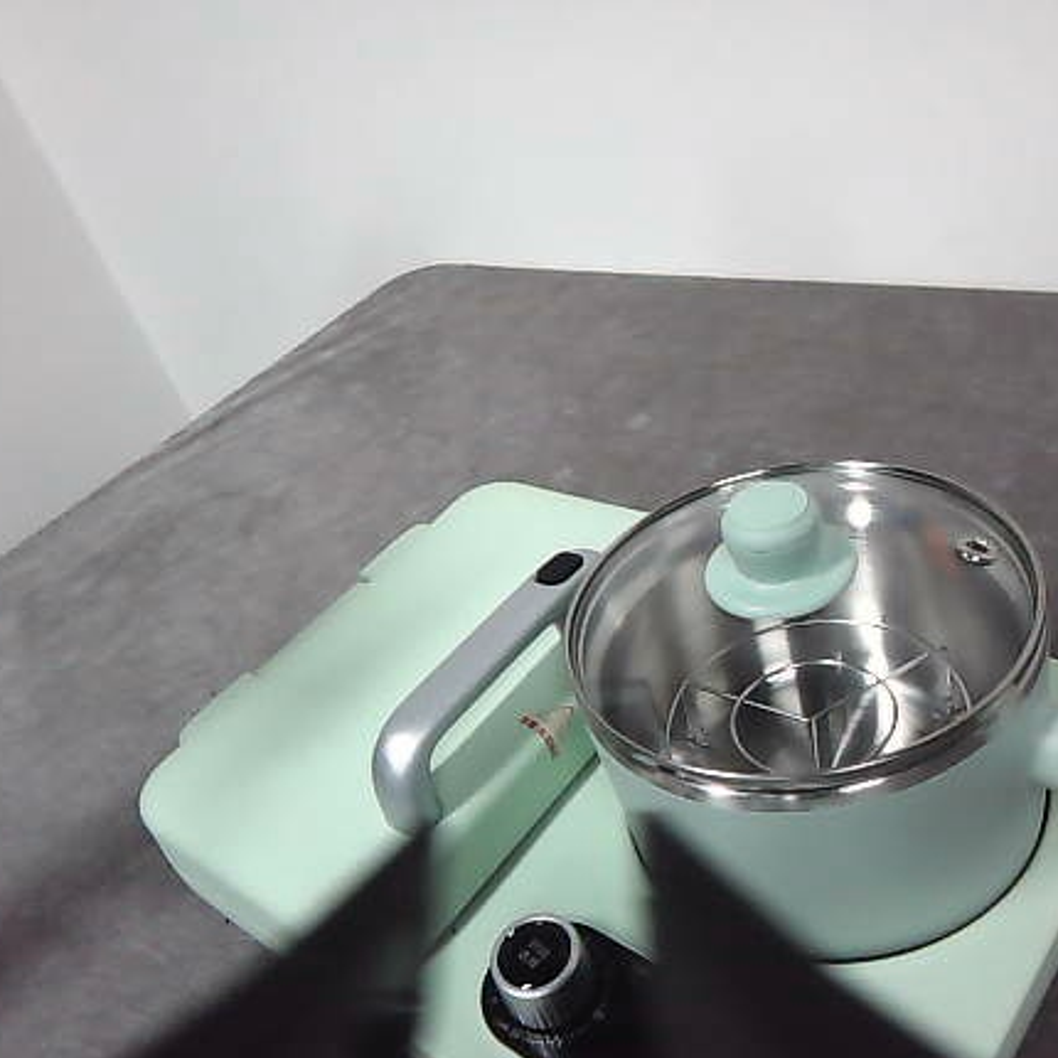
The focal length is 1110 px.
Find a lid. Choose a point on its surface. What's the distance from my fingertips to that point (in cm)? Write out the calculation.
Where the fingertips would meet: pixel (542, 853), depth ≈ 12.3 cm
Lid: pixel (805, 633), depth ≈ 38.1 cm
Ahead = object depth - fingertip depth = 38.1 - 12.3 = 25.8 cm
Right of the fingertips ≈ 9.2 cm
Down from the fingertips ≈ -1.4 cm
Distance = √(ahead² + right² + down²) = √(25.8² + 9.2² + (-1.4)²) = 27.4 cm
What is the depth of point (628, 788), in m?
0.367
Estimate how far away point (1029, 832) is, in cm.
36.5
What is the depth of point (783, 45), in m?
0.763
